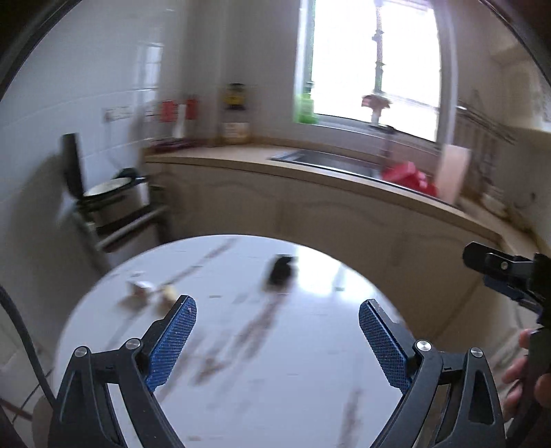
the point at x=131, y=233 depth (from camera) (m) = 0.86
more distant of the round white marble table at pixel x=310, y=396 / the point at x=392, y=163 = point at x=392, y=163
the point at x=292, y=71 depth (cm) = 106
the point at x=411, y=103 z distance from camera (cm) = 98
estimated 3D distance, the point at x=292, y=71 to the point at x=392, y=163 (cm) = 83
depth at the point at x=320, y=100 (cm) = 119
